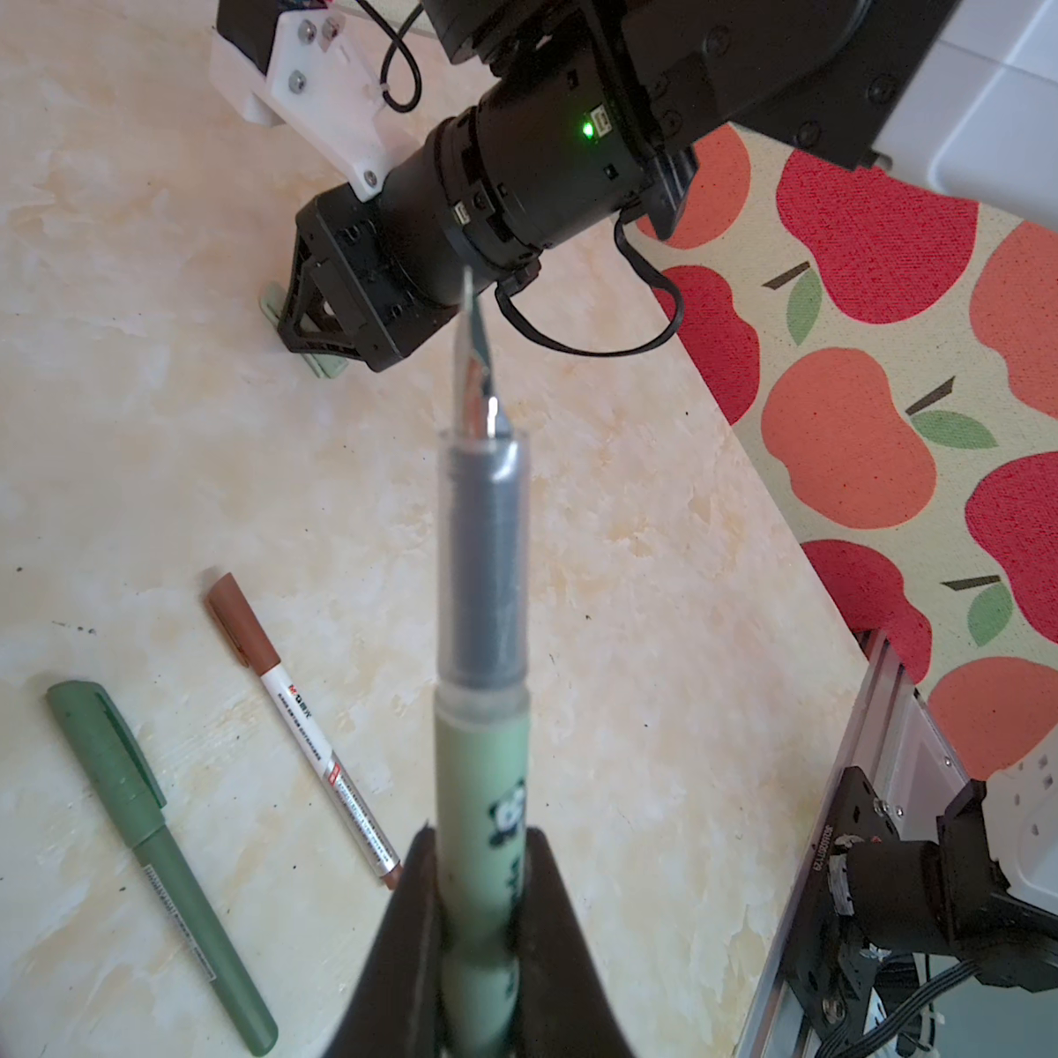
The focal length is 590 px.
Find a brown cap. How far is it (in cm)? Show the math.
Location: (227, 604)
Opposite edges: (215, 583), (267, 671)
Size in pixels = sqrt((267 - 215)^2 + (671 - 583)^2) = 102 px
Actual size: about 4.1 cm
Distance = focal length * actual size / size in pixels = 590 * 4.1 / 102 = 23.7 cm
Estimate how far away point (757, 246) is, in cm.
61.8
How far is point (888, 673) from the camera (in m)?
0.622
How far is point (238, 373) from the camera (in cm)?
30.2
